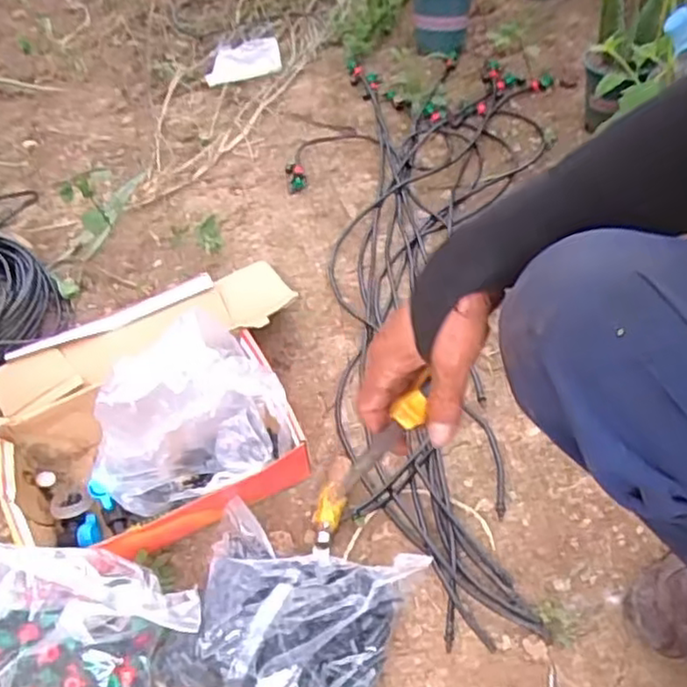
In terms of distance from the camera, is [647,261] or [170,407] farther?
[170,407]

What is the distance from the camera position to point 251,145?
1.25 m

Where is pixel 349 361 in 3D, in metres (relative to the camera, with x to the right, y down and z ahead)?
(0.008, 0.024, 0.869)

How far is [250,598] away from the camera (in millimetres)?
607

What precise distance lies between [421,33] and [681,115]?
104.8cm

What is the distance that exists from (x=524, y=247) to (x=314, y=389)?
1.471 ft

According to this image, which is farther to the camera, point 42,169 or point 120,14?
point 120,14

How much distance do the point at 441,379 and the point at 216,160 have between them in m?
0.92

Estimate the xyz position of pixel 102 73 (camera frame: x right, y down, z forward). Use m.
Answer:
(-0.539, -0.606, 1.593)

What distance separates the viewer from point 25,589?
1.971 ft

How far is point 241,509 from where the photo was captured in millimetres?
672

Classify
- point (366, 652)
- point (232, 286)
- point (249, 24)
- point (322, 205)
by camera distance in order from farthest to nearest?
point (249, 24), point (322, 205), point (232, 286), point (366, 652)

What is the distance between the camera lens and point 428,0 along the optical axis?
133.7 cm

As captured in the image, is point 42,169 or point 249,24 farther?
point 249,24

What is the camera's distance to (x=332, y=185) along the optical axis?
116.0cm

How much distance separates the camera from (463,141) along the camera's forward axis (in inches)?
47.41

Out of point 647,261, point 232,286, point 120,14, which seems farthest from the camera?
point 120,14

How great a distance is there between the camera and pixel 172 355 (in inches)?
24.54

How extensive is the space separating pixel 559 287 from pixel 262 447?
462mm

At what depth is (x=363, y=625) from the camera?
1.943 feet

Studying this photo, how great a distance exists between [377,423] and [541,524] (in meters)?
0.32

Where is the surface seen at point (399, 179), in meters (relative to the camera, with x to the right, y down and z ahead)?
(0.094, -0.273, 1.146)

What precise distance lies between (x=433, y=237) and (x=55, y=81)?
1048 mm
